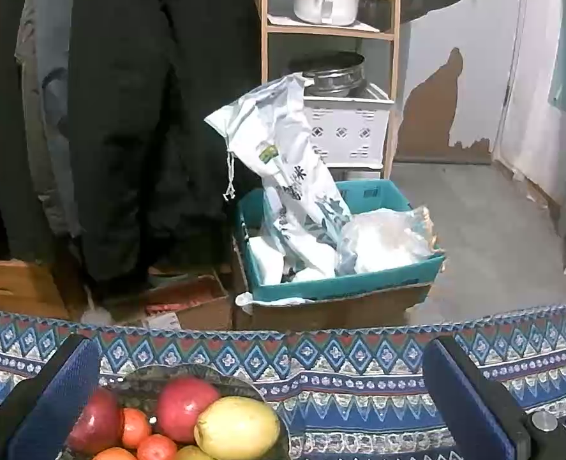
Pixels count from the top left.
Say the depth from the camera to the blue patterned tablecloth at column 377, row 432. around 391 millimeters
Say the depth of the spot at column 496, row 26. around 1445 millimeters
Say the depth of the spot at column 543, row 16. around 1298 millimeters
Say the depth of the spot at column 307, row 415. around 389 millimeters
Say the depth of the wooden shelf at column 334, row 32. around 735 millimeters
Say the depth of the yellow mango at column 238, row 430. around 321 millimeters
